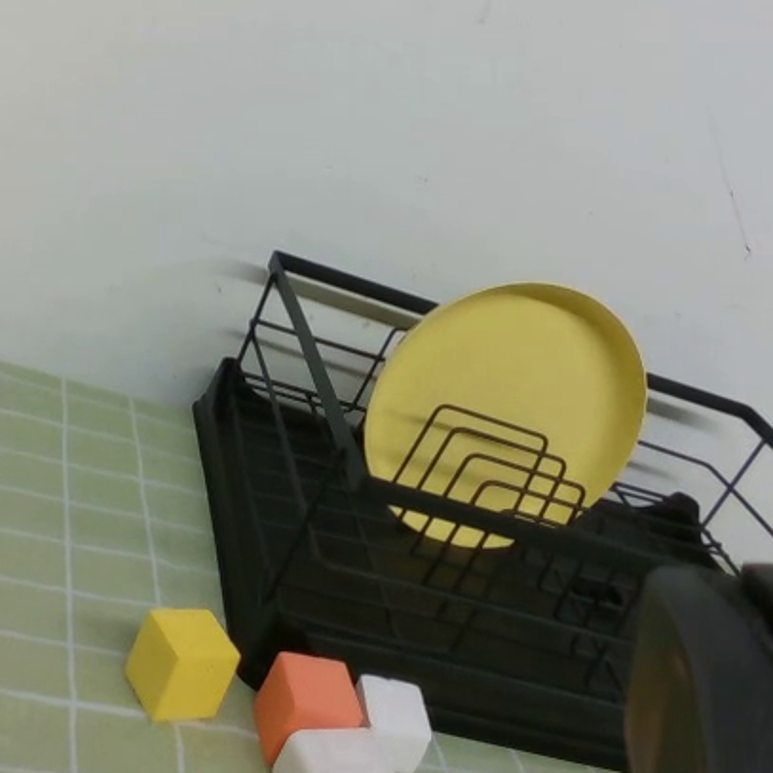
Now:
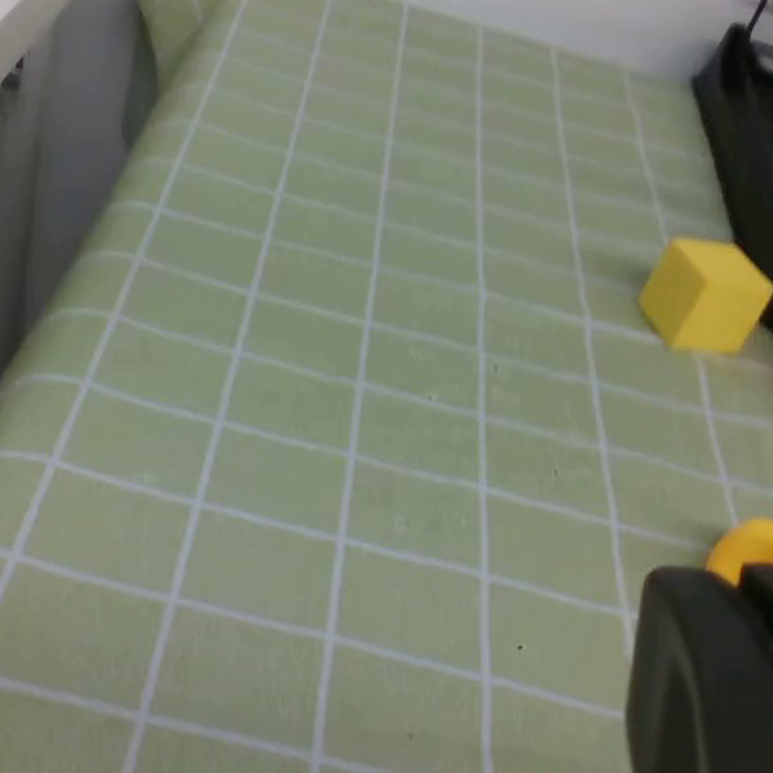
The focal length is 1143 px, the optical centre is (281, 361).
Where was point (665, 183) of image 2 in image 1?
[162, 524]
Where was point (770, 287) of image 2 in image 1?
[236, 653]
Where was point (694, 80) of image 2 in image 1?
[194, 407]
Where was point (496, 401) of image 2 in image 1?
out of view
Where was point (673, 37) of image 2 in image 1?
[172, 371]
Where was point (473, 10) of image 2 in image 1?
out of view
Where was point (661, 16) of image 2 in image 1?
[160, 353]
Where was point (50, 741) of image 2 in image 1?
out of view
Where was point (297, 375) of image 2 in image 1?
out of view
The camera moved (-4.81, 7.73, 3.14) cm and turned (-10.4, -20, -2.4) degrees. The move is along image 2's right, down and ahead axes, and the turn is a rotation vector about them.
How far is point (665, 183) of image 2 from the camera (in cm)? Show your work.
Match in image 1: (162, 524)
Lens distortion: small
Without the rotation = (162, 524) rotated by (10.4, 20, 2.4) degrees = (565, 318)
Disparity in y = 318 - 183 = 135 px
Pixels from centre = 318 - 361 = -43 px
Depth = (focal length · move down - pixels from centre · move ahead) / disparity = (1143 · 7.73 - (-43) · 3.14) / 135 = (8835.39 - (-135.02)) / 135 = 8970.41 / 135 = 66.4 cm
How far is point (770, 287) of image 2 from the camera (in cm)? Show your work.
Match in image 1: (236, 653)
Lens distortion: small
Without the rotation = (236, 653) rotated by (10.4, 20, 2.4) degrees = (635, 452)
Disparity in y = 452 - 287 = 165 px
Pixels from centre = 452 - 361 = 91 px
Depth = (focal length · move down - pixels from centre · move ahead) / disparity = (1143 · 7.73 - 91 · 3.14) / 165 = (8835.39 - 285.74) / 165 = 8549.65 / 165 = 51.8 cm
